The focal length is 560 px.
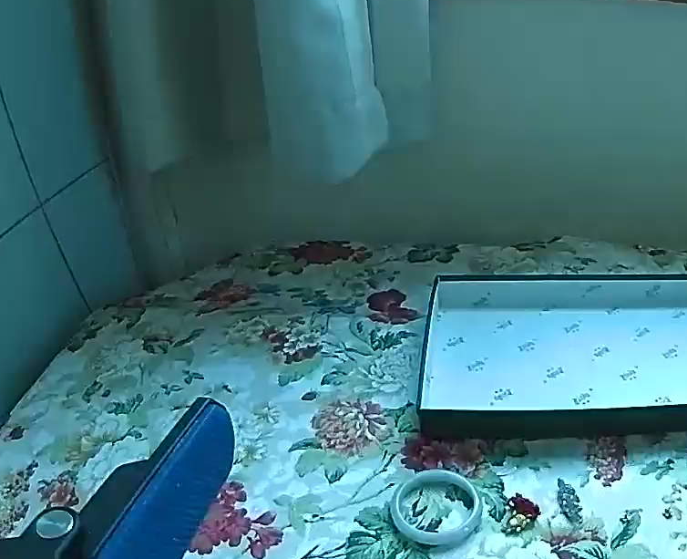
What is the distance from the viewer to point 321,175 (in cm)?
61.8

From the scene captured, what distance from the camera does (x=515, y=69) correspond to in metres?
0.695

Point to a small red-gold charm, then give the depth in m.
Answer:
(521, 511), 0.380 m

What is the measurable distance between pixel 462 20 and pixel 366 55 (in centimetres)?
17.7

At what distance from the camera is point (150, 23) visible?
2.099 ft

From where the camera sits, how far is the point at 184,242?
3.181 ft

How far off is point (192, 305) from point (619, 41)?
0.666 meters

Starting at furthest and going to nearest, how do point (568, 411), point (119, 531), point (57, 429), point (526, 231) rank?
point (526, 231), point (57, 429), point (568, 411), point (119, 531)

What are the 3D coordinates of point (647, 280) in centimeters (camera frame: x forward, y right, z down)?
(56.2, 33.7, 0.4)

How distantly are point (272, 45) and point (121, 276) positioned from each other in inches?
20.25

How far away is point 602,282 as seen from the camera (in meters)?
0.575

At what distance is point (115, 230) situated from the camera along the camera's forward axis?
874 mm

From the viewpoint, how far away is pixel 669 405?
15.57 inches

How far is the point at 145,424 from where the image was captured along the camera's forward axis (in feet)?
1.710

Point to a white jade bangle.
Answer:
[435, 508]

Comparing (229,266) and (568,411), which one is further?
(229,266)

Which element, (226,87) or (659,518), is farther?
(226,87)

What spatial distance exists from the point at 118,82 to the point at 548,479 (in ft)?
2.279

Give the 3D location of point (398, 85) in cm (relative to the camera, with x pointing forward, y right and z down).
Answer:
(65.1, 6.1, -23.5)
